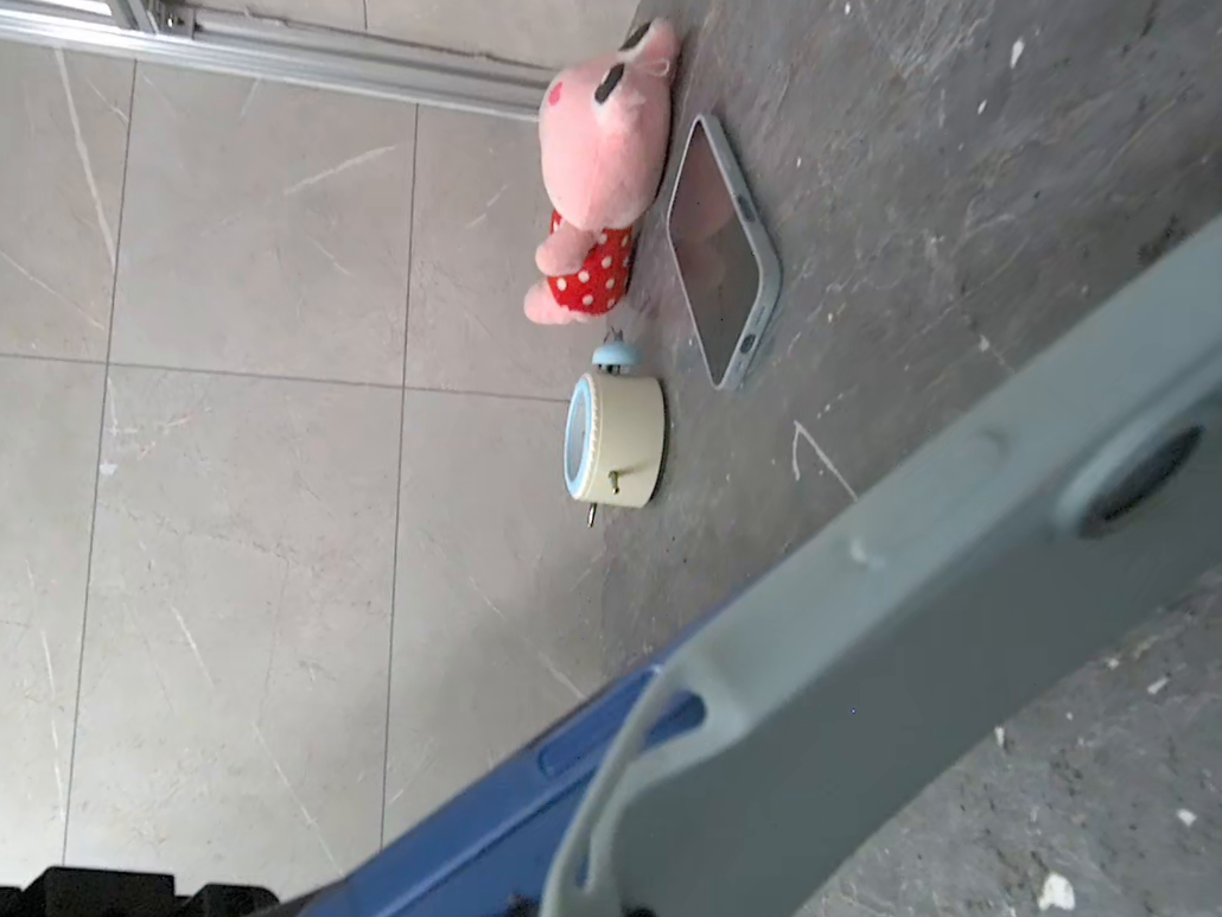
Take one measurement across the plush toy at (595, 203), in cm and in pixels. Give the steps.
Actual size ≈ 17.7 cm
Opposite edges: (582, 320), (612, 54)
Size in pixels = sqrt((612 - 582)^2 + (320 - 54)^2) = 268 px
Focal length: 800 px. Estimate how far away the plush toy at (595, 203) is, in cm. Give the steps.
Depth = focal length * actual size / size in pixels = 800 * 17.7 / 268 = 52.8 cm
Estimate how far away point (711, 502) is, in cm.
44.4
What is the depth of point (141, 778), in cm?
66.4
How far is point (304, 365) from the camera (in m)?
0.729
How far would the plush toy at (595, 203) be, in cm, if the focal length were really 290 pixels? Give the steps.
Depth = focal length * actual size / size in pixels = 290 * 17.7 / 268 = 19.2 cm
